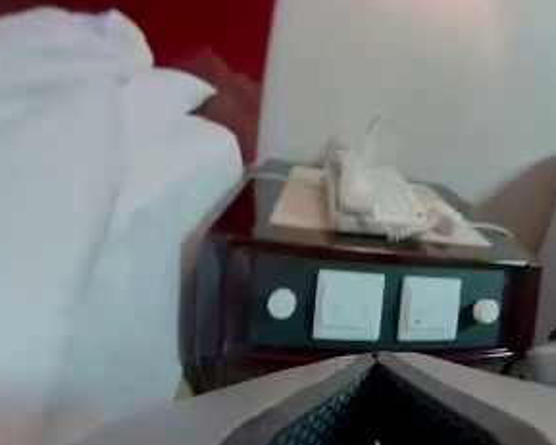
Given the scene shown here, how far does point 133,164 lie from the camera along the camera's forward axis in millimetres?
312

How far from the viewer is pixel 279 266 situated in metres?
0.379

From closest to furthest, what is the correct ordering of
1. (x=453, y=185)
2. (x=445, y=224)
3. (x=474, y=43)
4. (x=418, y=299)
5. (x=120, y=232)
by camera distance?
(x=120, y=232), (x=418, y=299), (x=445, y=224), (x=474, y=43), (x=453, y=185)

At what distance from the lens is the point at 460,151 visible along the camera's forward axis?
2.296 feet

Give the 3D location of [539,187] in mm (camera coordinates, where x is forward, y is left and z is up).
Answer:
(698, -844, 109)

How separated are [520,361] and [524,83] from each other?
0.762 meters

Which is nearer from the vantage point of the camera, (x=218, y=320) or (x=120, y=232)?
(x=120, y=232)

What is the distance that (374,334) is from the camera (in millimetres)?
364

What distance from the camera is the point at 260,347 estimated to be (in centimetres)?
38.4

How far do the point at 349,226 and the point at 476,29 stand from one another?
68.3 centimetres

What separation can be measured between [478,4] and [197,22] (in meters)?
0.735

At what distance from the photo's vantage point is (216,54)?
0.683m

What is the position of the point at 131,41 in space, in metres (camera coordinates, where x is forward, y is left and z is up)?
(0.480, 0.281, 0.311)

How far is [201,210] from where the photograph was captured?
0.460m

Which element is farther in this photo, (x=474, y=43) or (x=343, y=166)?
(x=474, y=43)

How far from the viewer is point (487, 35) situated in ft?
1.829

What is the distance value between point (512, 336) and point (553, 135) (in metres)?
0.731
